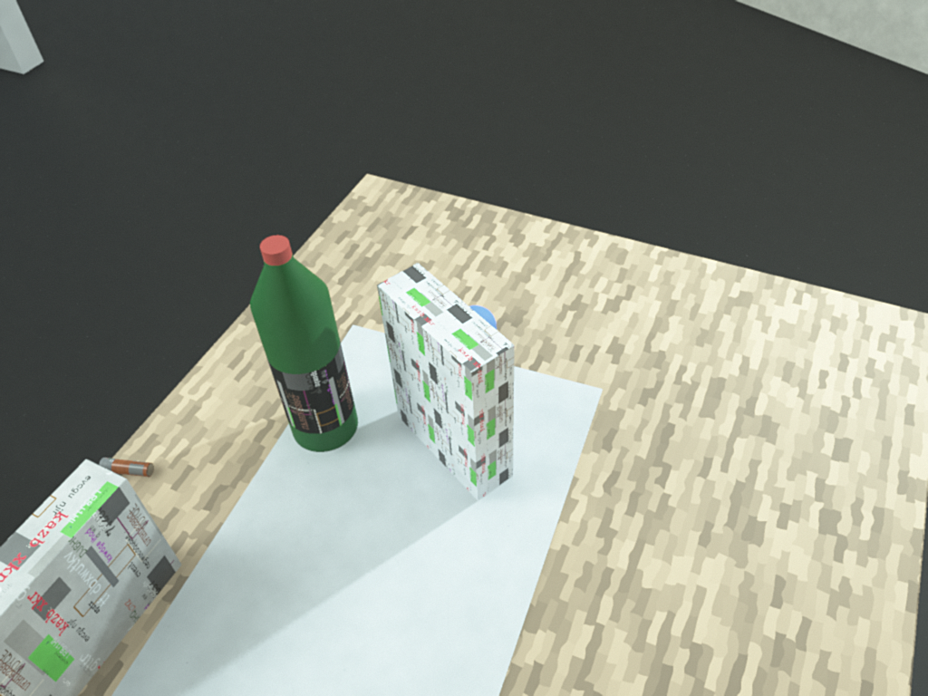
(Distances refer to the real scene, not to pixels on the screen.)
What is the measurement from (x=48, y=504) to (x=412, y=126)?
2406mm

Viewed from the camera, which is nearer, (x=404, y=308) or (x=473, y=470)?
(x=404, y=308)

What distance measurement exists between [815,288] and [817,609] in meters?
0.521

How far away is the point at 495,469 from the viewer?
3.099 ft

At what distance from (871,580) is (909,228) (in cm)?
193.4

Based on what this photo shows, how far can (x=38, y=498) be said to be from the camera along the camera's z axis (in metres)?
1.913

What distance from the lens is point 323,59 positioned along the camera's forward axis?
333.6cm

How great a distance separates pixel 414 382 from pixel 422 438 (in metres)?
0.109

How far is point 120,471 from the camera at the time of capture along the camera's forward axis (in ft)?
3.288

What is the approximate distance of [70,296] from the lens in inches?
94.37

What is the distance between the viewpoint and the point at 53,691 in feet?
2.593

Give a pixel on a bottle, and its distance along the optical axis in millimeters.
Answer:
(304, 349), 880 millimeters

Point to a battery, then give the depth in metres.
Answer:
(128, 467), 1.000 metres

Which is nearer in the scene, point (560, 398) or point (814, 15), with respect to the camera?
point (560, 398)

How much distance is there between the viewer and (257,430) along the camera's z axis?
1052 mm

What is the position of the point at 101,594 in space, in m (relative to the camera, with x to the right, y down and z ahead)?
(-0.371, 0.252, 0.811)

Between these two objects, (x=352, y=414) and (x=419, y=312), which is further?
(x=352, y=414)

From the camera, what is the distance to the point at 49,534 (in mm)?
750

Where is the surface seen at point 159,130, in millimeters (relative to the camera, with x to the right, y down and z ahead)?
(-1158, -830, 3012)
